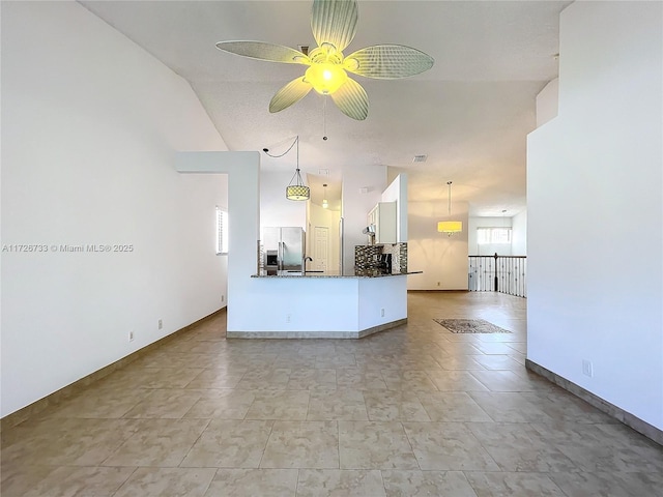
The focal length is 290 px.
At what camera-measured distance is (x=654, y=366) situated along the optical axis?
76.9 inches

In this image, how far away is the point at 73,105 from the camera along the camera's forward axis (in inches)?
101

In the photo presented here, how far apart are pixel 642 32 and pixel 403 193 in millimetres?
3250

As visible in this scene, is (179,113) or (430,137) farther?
(430,137)

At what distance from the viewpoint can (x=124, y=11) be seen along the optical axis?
112 inches

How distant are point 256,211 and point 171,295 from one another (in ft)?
5.62

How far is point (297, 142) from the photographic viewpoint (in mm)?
5879

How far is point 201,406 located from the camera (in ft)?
7.75

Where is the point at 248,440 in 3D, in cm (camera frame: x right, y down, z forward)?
(-55, 127, 192)

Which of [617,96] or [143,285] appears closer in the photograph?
[617,96]

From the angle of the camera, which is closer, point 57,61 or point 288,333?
point 57,61

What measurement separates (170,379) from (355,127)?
476 centimetres

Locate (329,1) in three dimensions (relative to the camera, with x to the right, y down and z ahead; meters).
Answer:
(-0.01, -1.43, 1.68)

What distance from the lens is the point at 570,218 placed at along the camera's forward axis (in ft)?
8.63

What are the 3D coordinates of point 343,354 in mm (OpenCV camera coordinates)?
(148, 1317, 3600)

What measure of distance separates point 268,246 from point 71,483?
19.1 ft

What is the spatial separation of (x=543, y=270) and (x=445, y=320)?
9.22 feet

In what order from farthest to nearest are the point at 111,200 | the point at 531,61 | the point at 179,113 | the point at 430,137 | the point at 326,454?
the point at 430,137
the point at 179,113
the point at 531,61
the point at 111,200
the point at 326,454

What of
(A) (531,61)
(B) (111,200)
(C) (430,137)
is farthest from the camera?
(C) (430,137)

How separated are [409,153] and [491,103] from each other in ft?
5.94

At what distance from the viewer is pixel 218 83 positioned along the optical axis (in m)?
4.44

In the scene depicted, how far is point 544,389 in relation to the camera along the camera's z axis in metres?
2.66

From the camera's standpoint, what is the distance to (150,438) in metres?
1.94
